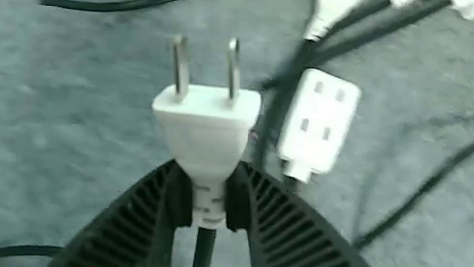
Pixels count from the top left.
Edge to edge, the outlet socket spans 3.2 cm.
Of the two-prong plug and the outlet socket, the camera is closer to the two-prong plug.
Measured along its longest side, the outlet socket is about 5.7 cm.
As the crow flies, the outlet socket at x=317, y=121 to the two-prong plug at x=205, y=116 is 13.4 cm.
